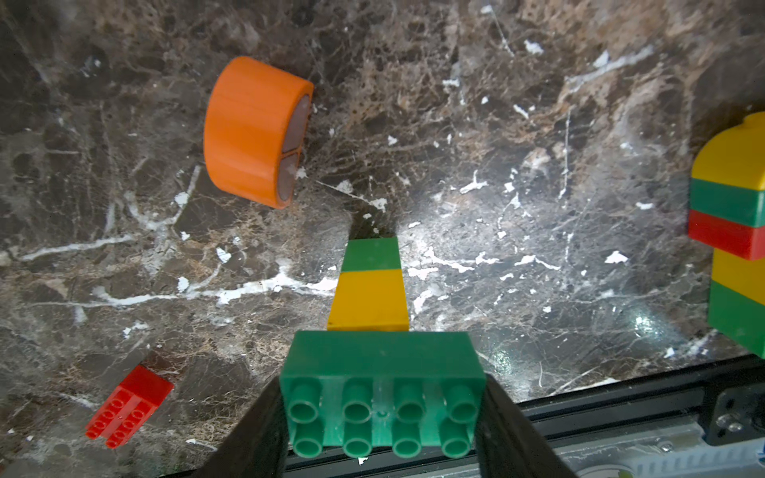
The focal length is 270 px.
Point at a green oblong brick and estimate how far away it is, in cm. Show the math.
Pixel: (370, 254)
Edges: (344, 256), (398, 253)
Span in pixels = √((398 - 344)² + (256 - 253)²) = 54 px
Actual span ≈ 3.0 cm
Depth = focal length · actual span / span in pixels = 270 · 3.0 / 54 = 15.0 cm
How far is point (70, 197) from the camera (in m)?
0.161
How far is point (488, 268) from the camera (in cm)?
17.8
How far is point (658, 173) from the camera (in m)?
0.155
